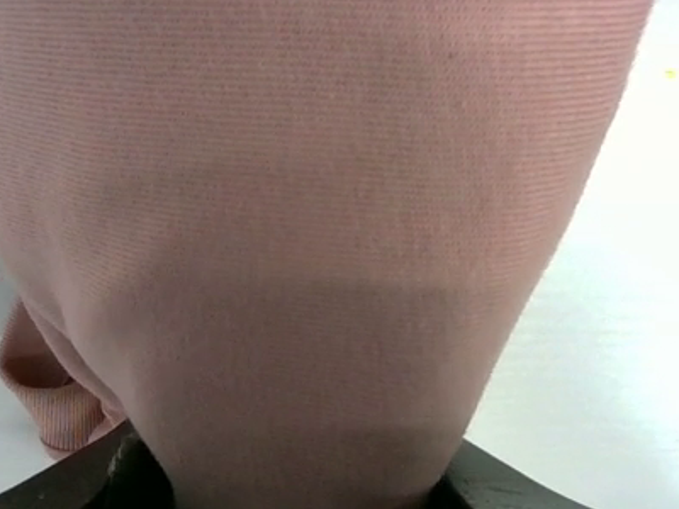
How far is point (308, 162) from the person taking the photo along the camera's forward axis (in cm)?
7.8

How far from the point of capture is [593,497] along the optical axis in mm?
220

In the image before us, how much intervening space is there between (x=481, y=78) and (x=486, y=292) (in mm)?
26

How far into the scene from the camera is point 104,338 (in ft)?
0.314

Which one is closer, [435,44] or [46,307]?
[435,44]

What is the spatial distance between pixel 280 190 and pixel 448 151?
20 millimetres

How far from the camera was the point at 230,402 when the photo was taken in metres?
0.087

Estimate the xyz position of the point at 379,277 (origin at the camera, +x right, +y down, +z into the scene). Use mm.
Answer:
(5, 3, 81)

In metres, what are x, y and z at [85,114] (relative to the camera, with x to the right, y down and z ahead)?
(-0.033, -0.018, 0.086)

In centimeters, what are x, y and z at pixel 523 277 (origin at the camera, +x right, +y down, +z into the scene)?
(2.4, 0.3, 9.0)

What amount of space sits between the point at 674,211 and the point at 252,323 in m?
0.131

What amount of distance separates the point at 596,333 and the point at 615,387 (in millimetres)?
23

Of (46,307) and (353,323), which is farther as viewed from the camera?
(46,307)

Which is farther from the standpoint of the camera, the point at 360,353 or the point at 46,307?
the point at 46,307

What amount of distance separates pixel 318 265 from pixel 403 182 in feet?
0.046

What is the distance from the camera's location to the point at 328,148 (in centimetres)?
7.8

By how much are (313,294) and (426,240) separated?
0.015m

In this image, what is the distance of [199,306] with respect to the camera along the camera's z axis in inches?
3.33

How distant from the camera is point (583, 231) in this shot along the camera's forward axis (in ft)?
0.561

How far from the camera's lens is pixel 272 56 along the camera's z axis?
0.249 feet

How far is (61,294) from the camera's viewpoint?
0.350 feet

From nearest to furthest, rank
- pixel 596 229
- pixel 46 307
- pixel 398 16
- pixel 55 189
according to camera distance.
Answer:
1. pixel 398 16
2. pixel 55 189
3. pixel 46 307
4. pixel 596 229

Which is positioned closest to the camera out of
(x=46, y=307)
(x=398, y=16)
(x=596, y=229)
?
(x=398, y=16)
